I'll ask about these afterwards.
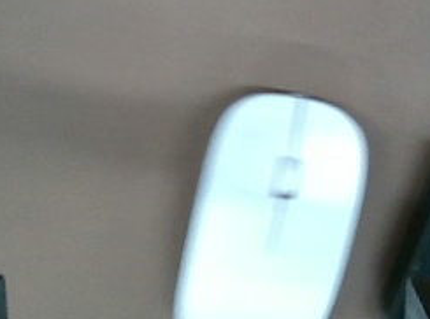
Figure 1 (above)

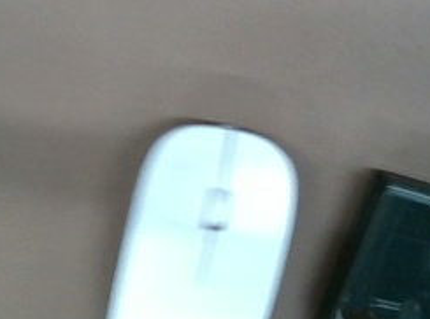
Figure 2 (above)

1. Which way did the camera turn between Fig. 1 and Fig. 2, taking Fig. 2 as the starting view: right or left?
Left
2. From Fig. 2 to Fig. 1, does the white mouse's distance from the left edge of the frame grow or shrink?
Grow
